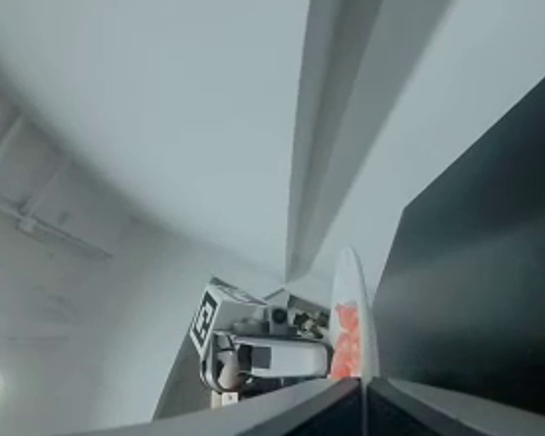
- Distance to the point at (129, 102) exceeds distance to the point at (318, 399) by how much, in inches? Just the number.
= 14.4
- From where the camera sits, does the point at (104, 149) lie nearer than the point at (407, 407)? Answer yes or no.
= no
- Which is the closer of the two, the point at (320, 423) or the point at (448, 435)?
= point at (448, 435)
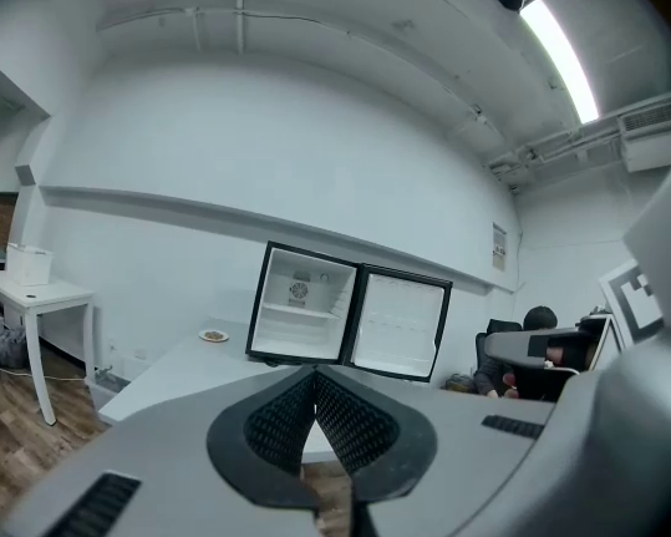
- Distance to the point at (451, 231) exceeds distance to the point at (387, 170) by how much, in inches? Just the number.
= 9.1
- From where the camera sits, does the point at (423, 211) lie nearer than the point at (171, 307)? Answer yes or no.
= no
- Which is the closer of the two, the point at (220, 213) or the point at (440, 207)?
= point at (220, 213)
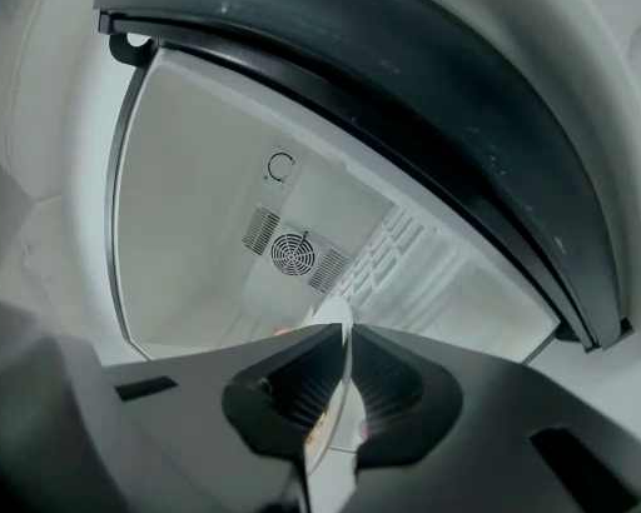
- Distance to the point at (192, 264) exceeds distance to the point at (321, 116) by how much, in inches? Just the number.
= 8.8
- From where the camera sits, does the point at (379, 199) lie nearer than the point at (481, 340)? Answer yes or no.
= no
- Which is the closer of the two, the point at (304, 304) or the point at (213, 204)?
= point at (213, 204)
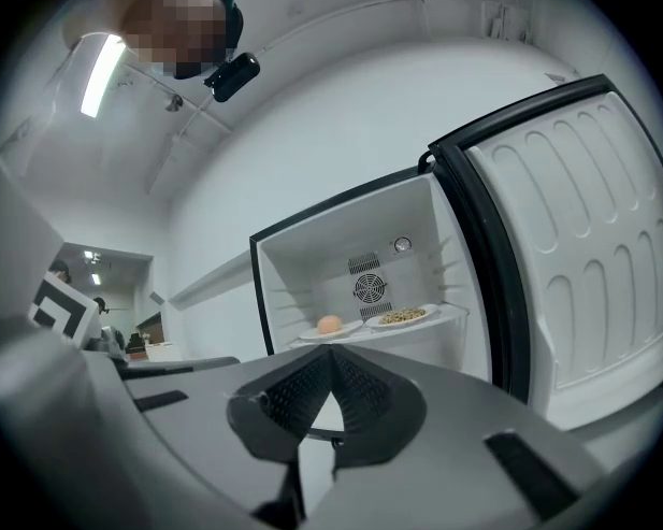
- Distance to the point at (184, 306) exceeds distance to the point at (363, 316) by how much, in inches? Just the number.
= 17.6
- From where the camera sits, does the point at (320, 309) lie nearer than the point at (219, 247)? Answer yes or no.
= yes
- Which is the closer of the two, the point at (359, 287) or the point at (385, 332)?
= point at (385, 332)
